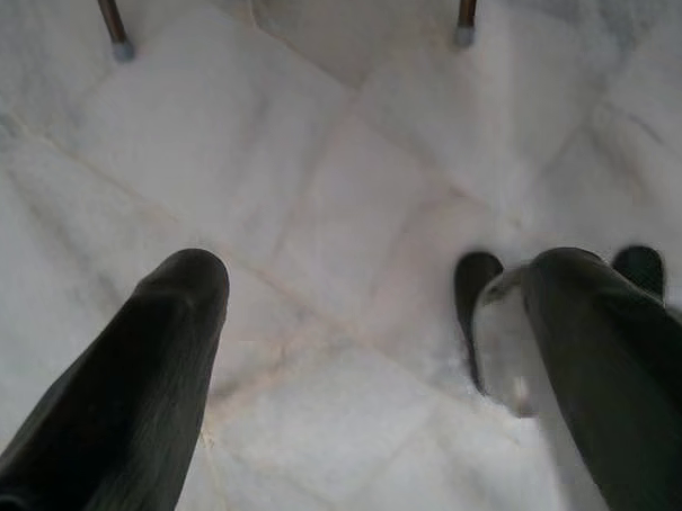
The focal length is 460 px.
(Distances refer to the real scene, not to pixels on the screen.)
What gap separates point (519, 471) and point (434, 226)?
13.32 inches

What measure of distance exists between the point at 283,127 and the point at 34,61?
35.4 cm

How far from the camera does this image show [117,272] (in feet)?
2.052

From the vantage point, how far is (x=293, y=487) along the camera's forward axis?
62.5 centimetres

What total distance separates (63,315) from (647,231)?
2.589 feet

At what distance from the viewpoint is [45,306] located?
634mm

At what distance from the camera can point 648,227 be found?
58.6 cm

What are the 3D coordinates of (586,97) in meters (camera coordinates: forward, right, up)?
(0.587, 0.319, 0.206)

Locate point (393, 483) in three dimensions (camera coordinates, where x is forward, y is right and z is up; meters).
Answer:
(0.613, 0.071, -0.305)

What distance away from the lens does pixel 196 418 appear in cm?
8.4

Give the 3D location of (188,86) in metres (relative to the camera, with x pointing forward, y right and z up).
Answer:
(0.610, -0.204, 0.227)

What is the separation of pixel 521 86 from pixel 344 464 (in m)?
0.554

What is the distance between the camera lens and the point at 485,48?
0.593 m

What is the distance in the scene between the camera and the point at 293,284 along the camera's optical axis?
0.614 metres

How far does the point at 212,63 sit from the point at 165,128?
108 millimetres

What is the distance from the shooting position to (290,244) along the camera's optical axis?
2.010 feet

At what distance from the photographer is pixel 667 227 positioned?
0.584 metres

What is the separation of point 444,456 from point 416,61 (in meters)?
0.523
